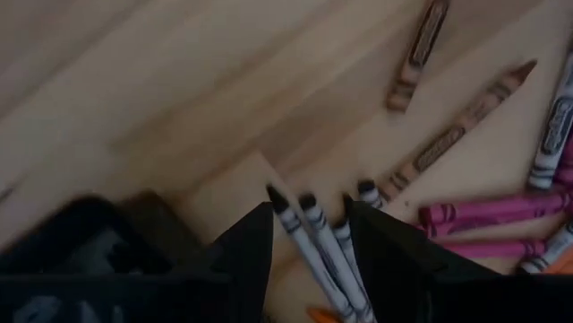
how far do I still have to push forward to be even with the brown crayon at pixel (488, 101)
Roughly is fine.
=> ~4cm
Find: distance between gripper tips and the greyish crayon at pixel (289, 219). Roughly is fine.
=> ~3cm
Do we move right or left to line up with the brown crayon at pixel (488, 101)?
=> right
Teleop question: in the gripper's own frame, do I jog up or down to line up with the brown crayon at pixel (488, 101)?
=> up
